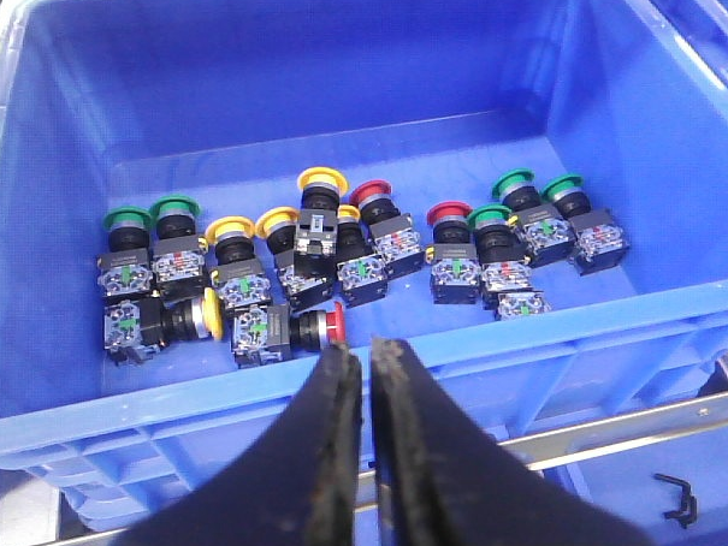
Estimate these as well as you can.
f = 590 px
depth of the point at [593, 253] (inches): 17.5
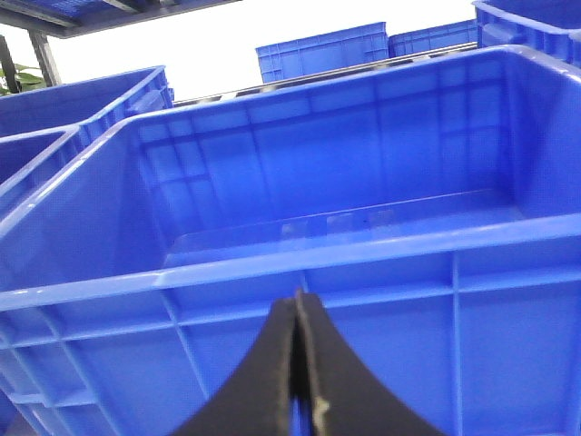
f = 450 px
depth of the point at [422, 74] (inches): 18.2
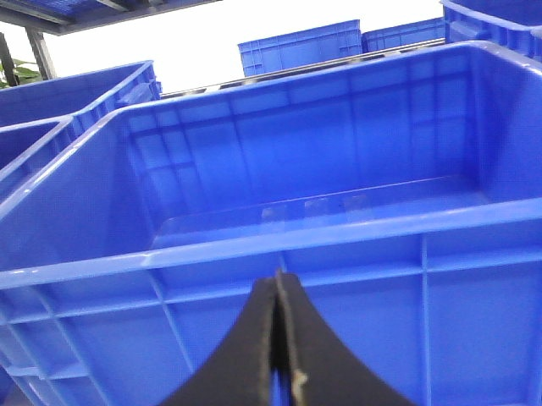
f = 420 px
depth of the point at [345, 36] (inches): 56.8
